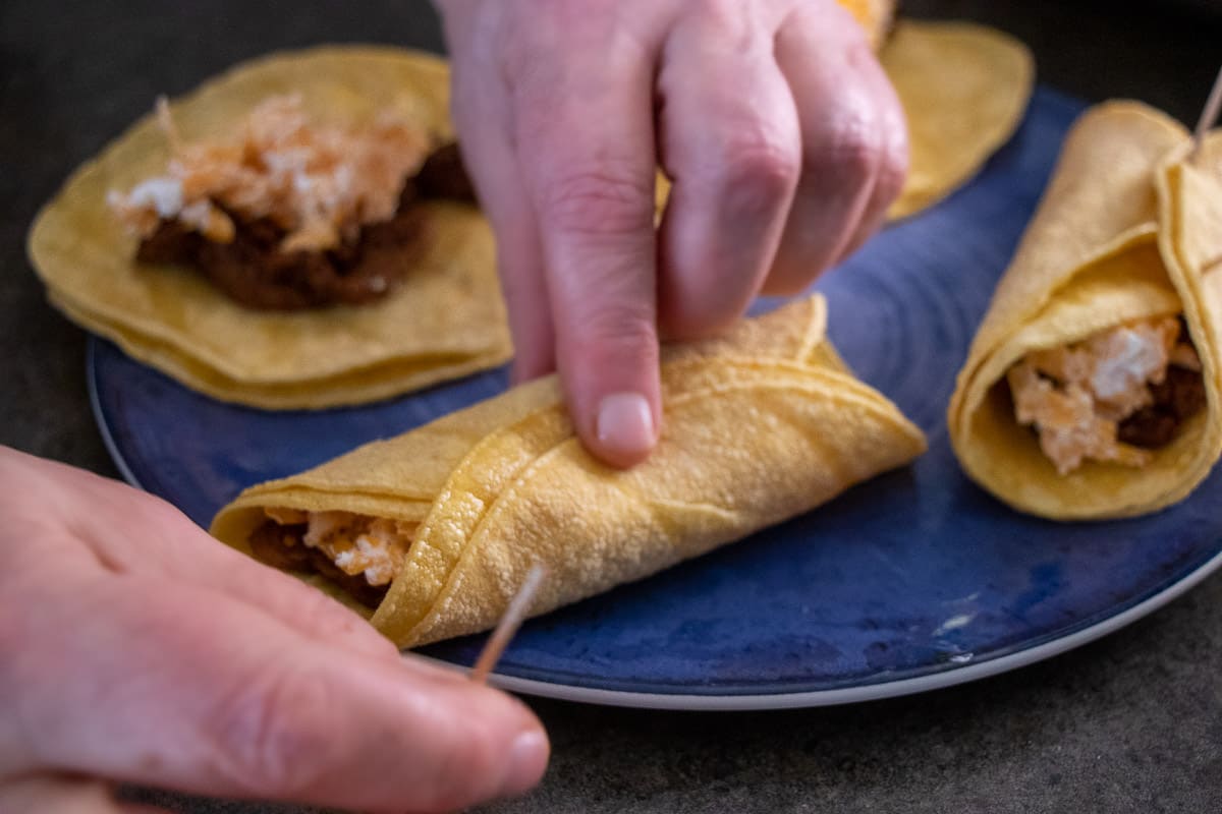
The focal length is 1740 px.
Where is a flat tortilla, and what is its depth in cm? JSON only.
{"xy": [281, 343], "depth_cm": 44.3}
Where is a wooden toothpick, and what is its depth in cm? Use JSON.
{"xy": [507, 625], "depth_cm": 29.2}
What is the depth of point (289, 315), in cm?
45.5
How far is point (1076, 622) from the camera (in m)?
0.363
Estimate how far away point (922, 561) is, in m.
0.384
